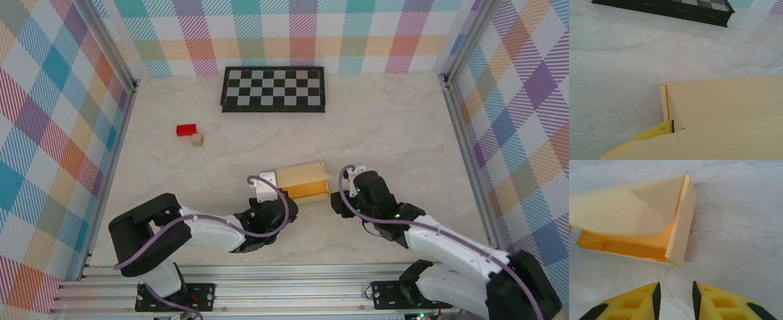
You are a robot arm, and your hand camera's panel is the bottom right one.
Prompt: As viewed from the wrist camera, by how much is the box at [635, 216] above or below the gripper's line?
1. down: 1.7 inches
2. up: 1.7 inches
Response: 2. up: 1.7 inches

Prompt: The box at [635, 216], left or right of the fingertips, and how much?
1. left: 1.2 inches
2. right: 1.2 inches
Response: 1. left: 1.2 inches

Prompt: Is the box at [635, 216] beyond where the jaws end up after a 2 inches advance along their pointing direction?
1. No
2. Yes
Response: 1. No

